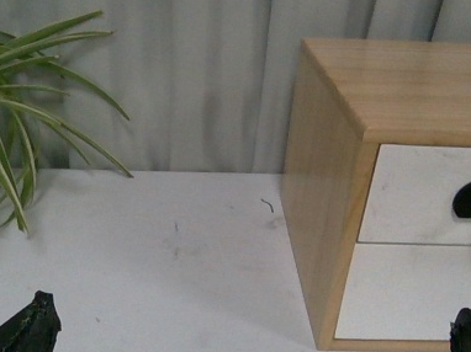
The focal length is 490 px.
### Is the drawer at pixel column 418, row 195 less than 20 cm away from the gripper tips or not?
no

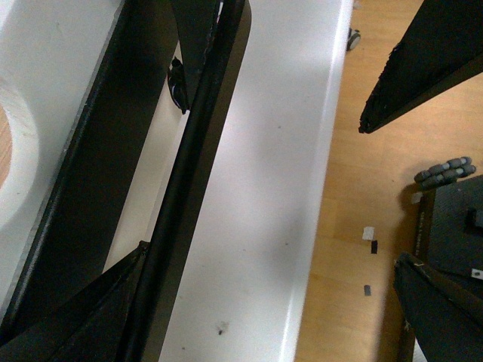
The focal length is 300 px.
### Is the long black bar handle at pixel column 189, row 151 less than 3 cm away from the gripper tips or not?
no

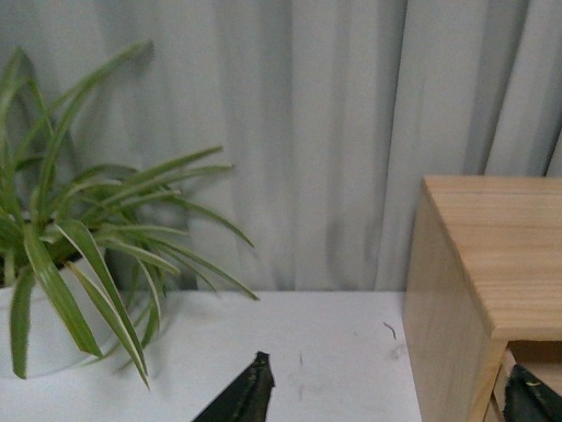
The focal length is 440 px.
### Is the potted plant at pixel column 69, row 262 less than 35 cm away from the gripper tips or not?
no

